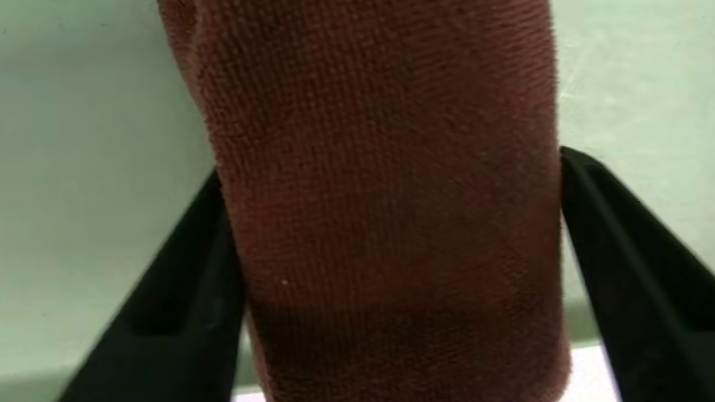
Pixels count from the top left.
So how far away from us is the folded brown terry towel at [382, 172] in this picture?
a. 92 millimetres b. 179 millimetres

a

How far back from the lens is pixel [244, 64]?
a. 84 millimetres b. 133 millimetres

a

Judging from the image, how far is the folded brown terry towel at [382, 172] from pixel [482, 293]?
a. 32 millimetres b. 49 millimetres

a

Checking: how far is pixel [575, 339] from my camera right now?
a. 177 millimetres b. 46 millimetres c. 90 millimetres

a

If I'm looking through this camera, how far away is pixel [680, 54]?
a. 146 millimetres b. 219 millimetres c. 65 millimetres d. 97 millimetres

a

